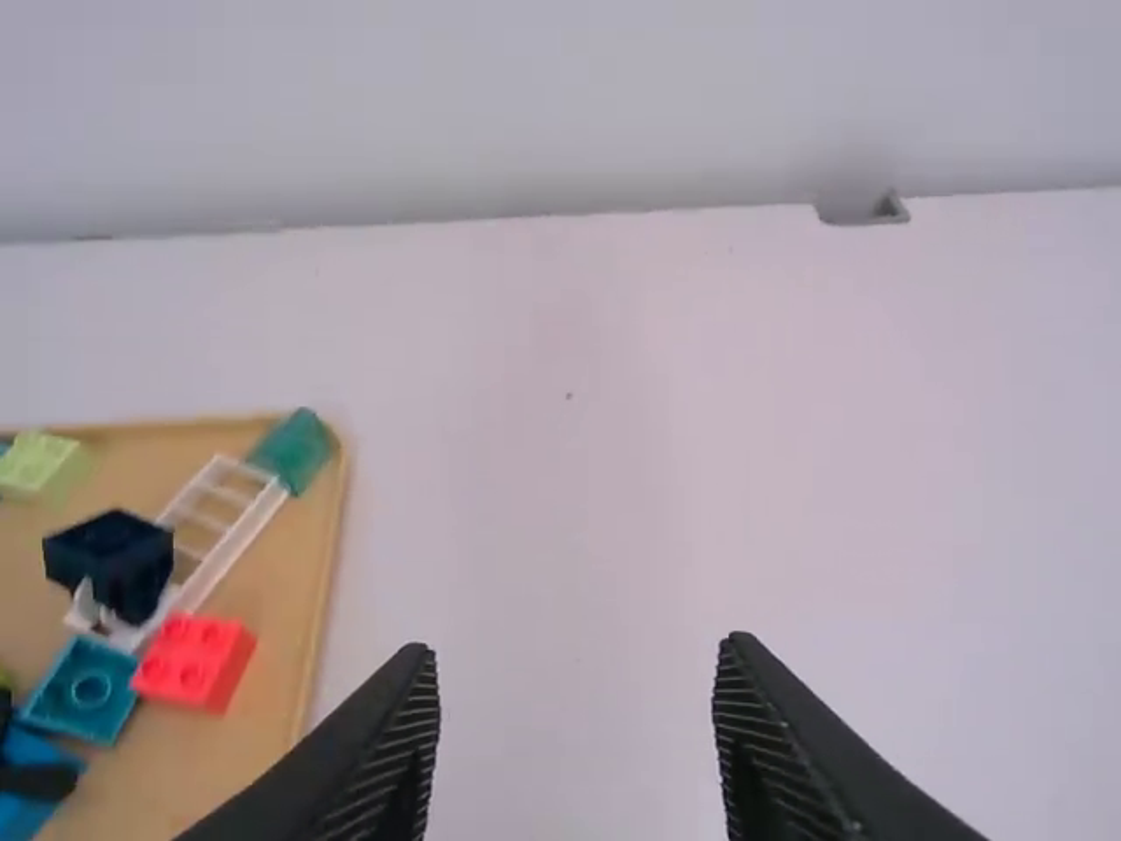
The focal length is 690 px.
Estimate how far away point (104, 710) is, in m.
0.261
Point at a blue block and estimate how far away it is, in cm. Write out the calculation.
Location: (83, 701)
Edge pixels: (48, 677), (130, 712)
Apparent size = √((130 - 48)² + (712 - 677)²) = 89 px
Actual size ≈ 3.2 cm
Depth = focal length × actual size / apparent size = 690 × 3.2 / 89 = 24.8 cm
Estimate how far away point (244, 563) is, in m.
0.319
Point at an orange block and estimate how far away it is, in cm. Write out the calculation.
Location: (193, 666)
Edge pixels: (153, 641), (239, 681)
Apparent size = √((239 - 153)² + (681 - 641)²) = 95 px
Actual size ≈ 3.7 cm
Depth = focal length × actual size / apparent size = 690 × 3.7 / 95 = 26.9 cm
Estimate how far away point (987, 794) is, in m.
0.257
